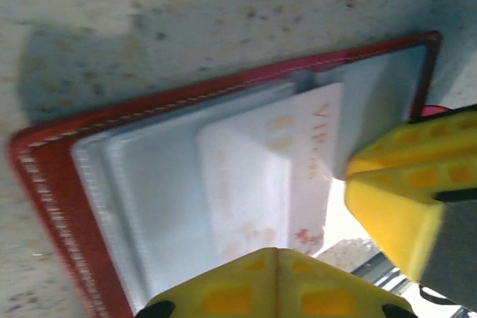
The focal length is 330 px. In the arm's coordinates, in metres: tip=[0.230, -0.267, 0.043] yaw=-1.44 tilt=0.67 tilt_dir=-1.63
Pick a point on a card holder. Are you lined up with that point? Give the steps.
Card holder: at (40, 159)
Going straight down, the gripper lands at: (230, 214)
Error right in the picture ≈ -0.041 m
Error up in the picture ≈ 0.039 m
Picture right, in the arm's axes = (cos(yaw), sin(yaw)) = (cos(-1.44), sin(-1.44)) = (0.130, -0.991)
Picture up, in the arm's axes = (-sin(yaw), cos(yaw)) = (0.991, 0.130)
Move = error right × picture right + error up × picture up = -0.041 × (0.130, -0.991) + 0.039 × (0.991, 0.130) = (0.033, 0.046) m
New position = tip + move = (0.230, -0.267) + (0.033, 0.046) = (0.263, -0.221) m
Distance to move = √(0.033² + 0.046²) = 0.057 m
Lined up (within 0.02 m)? 0.057 ≥ 0.02, so no
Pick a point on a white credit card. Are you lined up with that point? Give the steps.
White credit card: at (267, 156)
Going straight down, the gripper lands at: (230, 214)
Error right in the picture ≈ 0.016 m
Error up in the picture ≈ 0.017 m
Picture right, in the arm's axes = (cos(yaw), sin(yaw)) = (cos(-1.44), sin(-1.44)) = (0.130, -0.991)
Picture up, in the arm's axes = (-sin(yaw), cos(yaw)) = (0.991, 0.130)
Move = error right × picture right + error up × picture up = 0.016 × (0.130, -0.991) + 0.017 × (0.991, 0.130) = (0.019, -0.014) m
New position = tip + move = (0.230, -0.267) + (0.019, -0.014) = (0.249, -0.281) m
Distance to move = √(0.019² + (-0.014)²) = 0.024 m
Lined up (within 0.02 m)? 0.024 ≥ 0.02, so no
